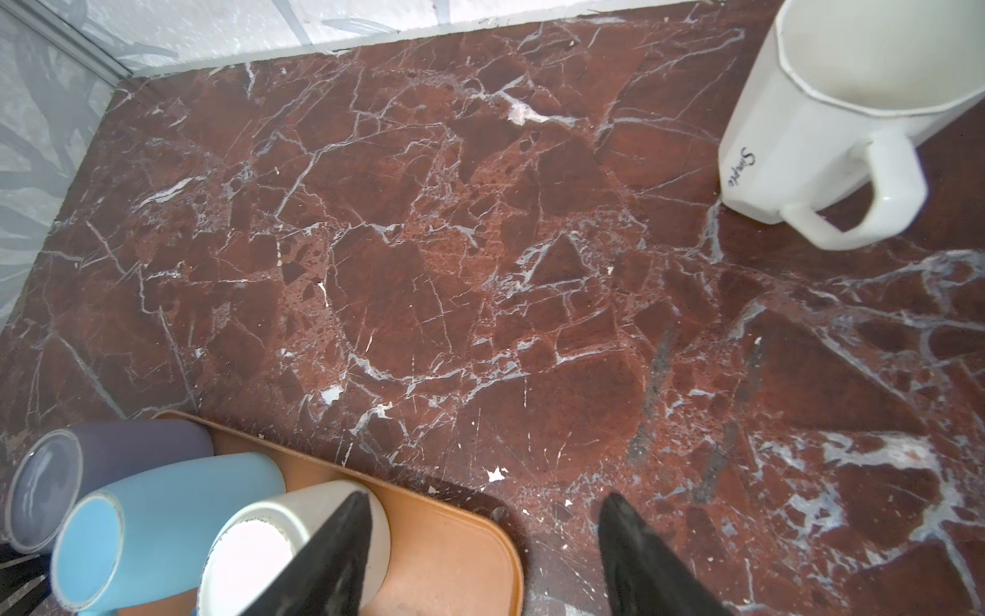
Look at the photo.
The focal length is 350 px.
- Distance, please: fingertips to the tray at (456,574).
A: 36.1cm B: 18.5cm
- B: 18.5cm
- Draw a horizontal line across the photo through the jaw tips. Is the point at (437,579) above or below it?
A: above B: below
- B: below
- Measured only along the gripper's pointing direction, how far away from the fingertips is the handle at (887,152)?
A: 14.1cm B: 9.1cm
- B: 9.1cm
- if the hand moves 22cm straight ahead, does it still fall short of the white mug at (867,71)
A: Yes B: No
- B: No
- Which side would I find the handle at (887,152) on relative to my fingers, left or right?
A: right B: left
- A: right
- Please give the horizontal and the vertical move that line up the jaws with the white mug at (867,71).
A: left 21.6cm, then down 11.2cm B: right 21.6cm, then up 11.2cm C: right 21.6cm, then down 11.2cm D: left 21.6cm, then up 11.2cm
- B: right 21.6cm, then up 11.2cm
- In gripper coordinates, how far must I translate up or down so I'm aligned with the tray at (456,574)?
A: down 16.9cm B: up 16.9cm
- A: down 16.9cm
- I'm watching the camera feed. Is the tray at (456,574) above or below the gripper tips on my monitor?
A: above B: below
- B: below
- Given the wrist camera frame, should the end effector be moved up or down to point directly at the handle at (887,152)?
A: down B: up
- B: up
